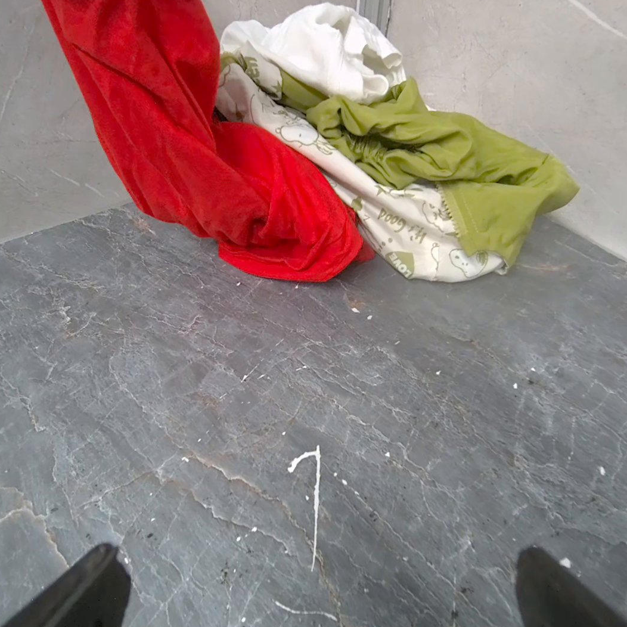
Question: Which side of the frame should the arm head for if it wants to avoid the red cloth at (208, 174): left or right?
Answer: right

Question: Would pulling the red cloth at (208, 174) to the left bring it closer to the centre of the photo?
Answer: no

